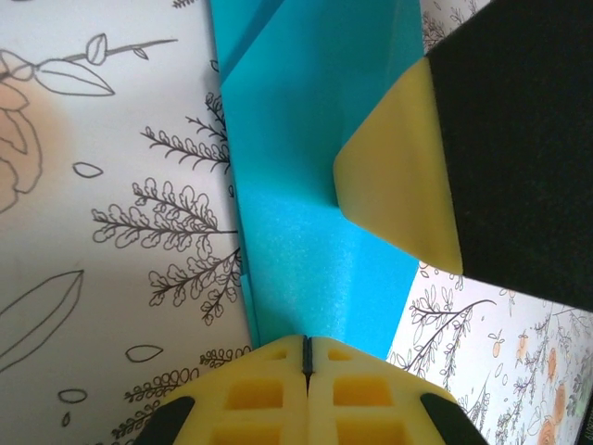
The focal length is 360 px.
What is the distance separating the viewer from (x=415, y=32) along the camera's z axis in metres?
0.136

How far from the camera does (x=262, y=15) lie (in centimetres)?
8.9

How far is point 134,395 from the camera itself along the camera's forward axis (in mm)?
70

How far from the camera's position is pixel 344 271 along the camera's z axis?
0.106 metres

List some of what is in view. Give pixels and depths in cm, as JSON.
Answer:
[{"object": "paper", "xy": [296, 204], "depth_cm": 9.5}]

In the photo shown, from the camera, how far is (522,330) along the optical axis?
0.215 m

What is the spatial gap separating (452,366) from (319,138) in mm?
121

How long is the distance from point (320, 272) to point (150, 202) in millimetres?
48

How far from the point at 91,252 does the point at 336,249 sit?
6.2 cm

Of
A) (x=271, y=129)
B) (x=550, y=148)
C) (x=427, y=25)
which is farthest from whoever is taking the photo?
(x=427, y=25)

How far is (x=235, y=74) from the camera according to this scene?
0.084 m

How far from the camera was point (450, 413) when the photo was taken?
58 mm

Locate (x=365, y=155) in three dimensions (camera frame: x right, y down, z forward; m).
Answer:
(0.014, -0.015, 0.077)

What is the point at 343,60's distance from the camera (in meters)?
0.108

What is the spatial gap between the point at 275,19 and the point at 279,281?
6.6 cm

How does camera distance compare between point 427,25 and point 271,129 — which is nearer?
point 271,129

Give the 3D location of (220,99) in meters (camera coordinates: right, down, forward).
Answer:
(-0.018, -0.029, 0.084)

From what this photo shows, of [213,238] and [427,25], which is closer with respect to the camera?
[213,238]
